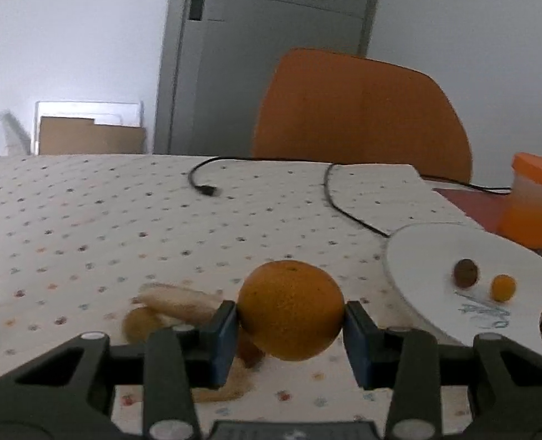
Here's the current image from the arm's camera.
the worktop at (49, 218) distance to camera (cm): 35.6
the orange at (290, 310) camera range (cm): 13.7
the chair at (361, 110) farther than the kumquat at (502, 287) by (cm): 48.4
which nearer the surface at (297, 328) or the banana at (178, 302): surface at (297, 328)
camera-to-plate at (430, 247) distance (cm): 36.5
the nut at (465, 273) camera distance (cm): 34.2
